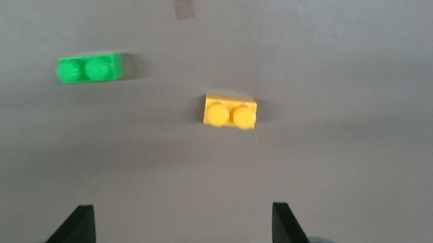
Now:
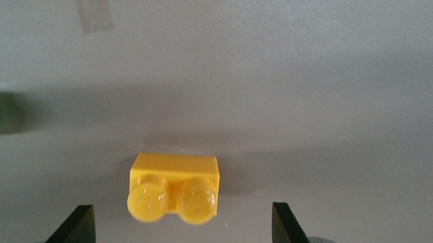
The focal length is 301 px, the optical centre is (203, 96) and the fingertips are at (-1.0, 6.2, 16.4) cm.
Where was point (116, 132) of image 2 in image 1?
[193, 80]
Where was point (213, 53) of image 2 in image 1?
[254, 33]
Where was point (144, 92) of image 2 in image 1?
[211, 56]
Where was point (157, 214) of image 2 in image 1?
[222, 121]
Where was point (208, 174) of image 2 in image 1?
[250, 103]
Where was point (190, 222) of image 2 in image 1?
[241, 126]
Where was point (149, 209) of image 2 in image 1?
[218, 117]
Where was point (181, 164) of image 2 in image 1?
[233, 99]
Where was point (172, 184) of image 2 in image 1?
[229, 107]
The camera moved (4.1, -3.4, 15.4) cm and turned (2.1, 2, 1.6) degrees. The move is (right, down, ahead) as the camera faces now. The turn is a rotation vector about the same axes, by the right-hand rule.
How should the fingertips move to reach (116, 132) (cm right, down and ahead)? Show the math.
Same point in image 1: (193, 80)
Lens distortion: small
Corrected for the turn = (193, 80) rotated by (-2.1, -2, -1.6) degrees = (182, 91)
Shift in x = 182 - 116 = 66 px
Pixels from centre = 182 - 203 = -21 px
Depth = (focal length * move right - pixels from centre * move ahead) / shift = (301 * 4.1 - (-21) * 15.4) / 66 = (1234.1 - (-323.4)) / 66 = 1557.5 / 66 = 23.6 cm
Right of the camera = (x - centre x) * depth / focal length = (116 - 203) * 23.6 / 301 = -6.8 cm
Down from the camera = (y - centre y) * depth / focal length = (132 - 96) * 23.6 / 301 = 2.8 cm
From the fingertips = (right, down, depth) - fingertips = (-6.8, 2.8, 23.6) - (-1.0, 6.2, 16.4) = (-5.8, -3.4, 7.2) cm
Between the fingers? no
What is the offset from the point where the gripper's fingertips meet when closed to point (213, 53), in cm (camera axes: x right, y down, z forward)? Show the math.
Same point in image 1: (254, 33)
Lens distortion: small
Corrected for the turn = (254, 33) rotated by (-2.1, -2, -1.6) degrees = (241, 43)
Shift in x = 241 - 213 = 28 px
Pixels from centre = 241 - 203 = 38 px
Depth = (focal length * move right - pixels from centre * move ahead) / shift = (301 * 4.1 - 38 * 15.4) / 28 = (1234.1 - 585.2) / 28 = 648.9 / 28 = 23.2 cm
Right of the camera = (x - centre x) * depth / focal length = (213 - 203) * 23.2 / 301 = 0.8 cm
Down from the camera = (y - centre y) * depth / focal length = (53 - 96) * 23.2 / 301 = -3.3 cm
From the fingertips = (right, down, depth) - fingertips = (0.8, -3.3, 23.2) - (-1.0, 6.2, 16.4) = (1.8, -9.5, 6.8) cm
Between the fingers? no
